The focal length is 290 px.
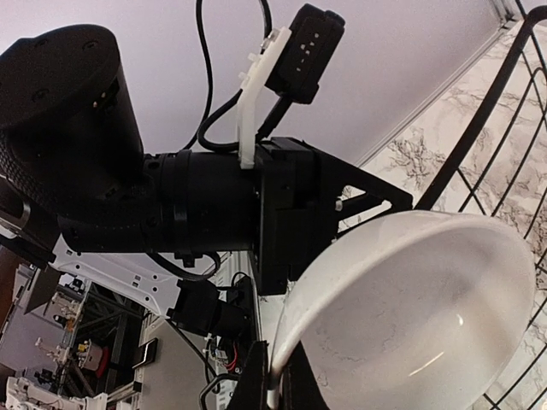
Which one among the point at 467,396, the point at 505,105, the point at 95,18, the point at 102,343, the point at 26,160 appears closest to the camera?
the point at 26,160

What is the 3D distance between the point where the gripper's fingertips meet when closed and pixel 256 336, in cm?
40.6

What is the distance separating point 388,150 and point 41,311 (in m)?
3.749

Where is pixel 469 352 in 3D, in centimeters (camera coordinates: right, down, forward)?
(10.9, 8.1, 11.8)

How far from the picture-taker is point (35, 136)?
0.233 ft

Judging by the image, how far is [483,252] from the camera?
10.8 cm

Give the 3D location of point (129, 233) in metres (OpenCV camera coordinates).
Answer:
(-0.071, 0.016, 0.140)

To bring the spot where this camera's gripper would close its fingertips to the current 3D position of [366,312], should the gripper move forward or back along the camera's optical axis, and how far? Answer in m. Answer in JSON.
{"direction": "forward", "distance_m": 0.034}

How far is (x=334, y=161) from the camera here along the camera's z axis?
5.37 inches

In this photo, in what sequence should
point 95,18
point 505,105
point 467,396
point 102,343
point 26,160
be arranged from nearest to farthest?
point 26,160
point 467,396
point 505,105
point 95,18
point 102,343

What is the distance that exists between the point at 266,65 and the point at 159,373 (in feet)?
2.518

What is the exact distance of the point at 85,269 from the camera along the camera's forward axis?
0.352 metres

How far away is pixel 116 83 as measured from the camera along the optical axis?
0.278ft

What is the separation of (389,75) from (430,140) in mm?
154

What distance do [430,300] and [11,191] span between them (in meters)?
0.238

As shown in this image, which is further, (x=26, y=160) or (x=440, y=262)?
(x=440, y=262)

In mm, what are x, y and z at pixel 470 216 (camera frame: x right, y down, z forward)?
(58, 4, 70)

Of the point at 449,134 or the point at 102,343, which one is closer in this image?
the point at 449,134

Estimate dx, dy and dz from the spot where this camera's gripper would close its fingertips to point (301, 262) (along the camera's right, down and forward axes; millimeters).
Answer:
(14, -22, 46)

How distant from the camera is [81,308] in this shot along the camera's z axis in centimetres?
258.0

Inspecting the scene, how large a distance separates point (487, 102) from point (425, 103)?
0.313 meters

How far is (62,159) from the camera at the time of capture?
8.4 cm

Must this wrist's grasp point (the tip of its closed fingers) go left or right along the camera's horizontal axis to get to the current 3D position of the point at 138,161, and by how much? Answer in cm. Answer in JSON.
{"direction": "left", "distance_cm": 6.0}

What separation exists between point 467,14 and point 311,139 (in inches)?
16.05

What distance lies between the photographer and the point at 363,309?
127mm

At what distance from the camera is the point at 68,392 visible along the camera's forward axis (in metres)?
2.082
